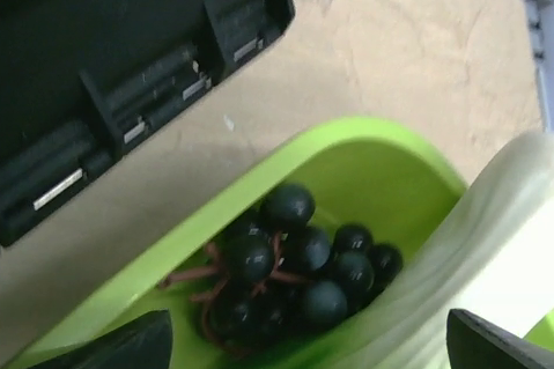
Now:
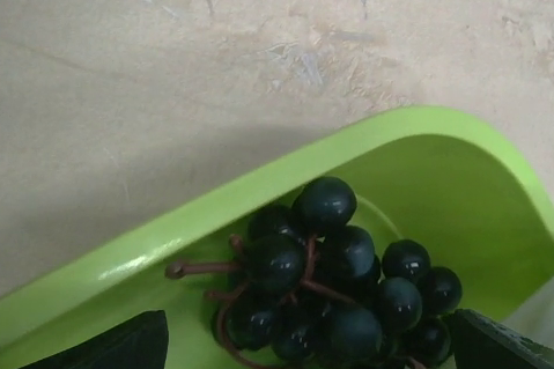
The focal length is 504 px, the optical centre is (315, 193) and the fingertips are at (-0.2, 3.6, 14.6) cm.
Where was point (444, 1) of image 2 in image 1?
[425, 129]
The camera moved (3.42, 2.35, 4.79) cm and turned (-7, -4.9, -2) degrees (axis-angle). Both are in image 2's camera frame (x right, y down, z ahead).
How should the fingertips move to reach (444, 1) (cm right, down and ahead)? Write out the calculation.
In image 1: (425, 129)
Lens distortion: small
Without the rotation = (425, 129) rotated by (7, 4.9, 2) degrees = (478, 68)
Disparity in y = 68 - 1 = 67 px
Pixels from centre = 68 - 193 = -125 px
Depth = (focal length · move down - pixels from centre · move ahead) / disparity = (504 · 2.35 - (-125) · 4.79) / 67 = (1184.4 - (-598.75)) / 67 = 1783.15 / 67 = 26.6 cm
Right of the camera = (x - centre x) · depth / focal length = (444 - 315) · 26.6 / 504 = 6.8 cm
Down from the camera = (y - centre y) · depth / focal length = (1 - 193) · 26.6 / 504 = -10.1 cm
Offset = (right, down, depth) - fingertips = (6.8, -10.1, 26.6) - (-0.2, 3.6, 14.6) = (7.0, -13.7, 12.0) cm
Would closing now pinch that exact spot? no
